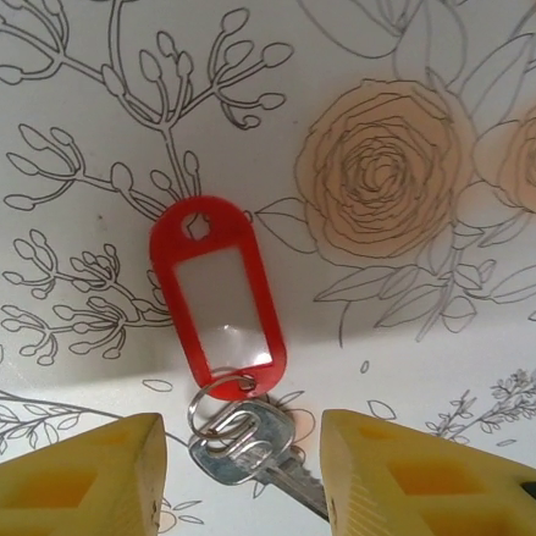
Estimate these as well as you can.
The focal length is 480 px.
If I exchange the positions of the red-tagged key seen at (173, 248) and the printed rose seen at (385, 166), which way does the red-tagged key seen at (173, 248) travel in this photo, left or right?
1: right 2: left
1
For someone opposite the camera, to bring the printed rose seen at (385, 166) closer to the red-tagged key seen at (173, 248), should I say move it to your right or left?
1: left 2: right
2
